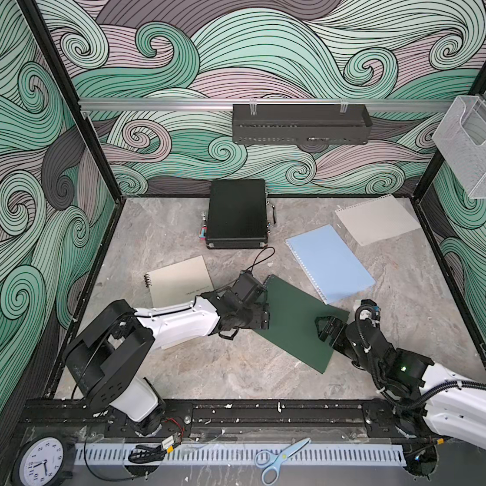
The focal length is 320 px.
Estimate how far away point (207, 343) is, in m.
0.87
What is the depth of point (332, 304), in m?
0.94
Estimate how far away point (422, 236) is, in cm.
111.4
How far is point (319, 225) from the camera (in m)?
1.14
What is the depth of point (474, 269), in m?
0.97
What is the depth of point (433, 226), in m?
1.18
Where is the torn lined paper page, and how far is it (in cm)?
(373, 220), 116.5 cm
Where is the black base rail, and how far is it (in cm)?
(375, 413), 75.2 cm
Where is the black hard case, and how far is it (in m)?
(238, 208), 1.141 m
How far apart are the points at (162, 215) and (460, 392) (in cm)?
99.6
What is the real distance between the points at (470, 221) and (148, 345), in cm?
100.6
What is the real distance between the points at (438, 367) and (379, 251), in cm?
52.8
